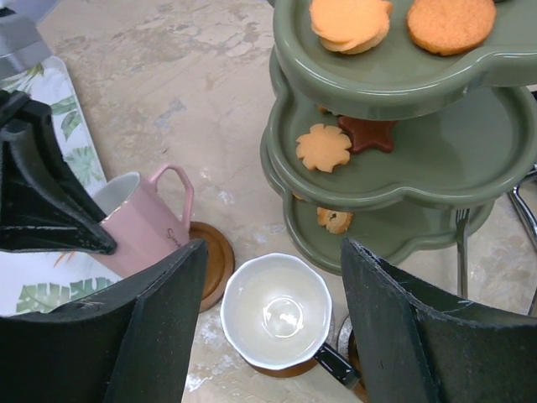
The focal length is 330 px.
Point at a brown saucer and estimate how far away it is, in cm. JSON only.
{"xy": [221, 268], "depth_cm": 37.6}
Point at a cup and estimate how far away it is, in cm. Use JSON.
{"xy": [277, 302], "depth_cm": 26.5}
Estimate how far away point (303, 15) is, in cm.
18.0
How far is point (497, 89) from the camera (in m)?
0.272
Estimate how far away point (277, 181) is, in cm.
40.7
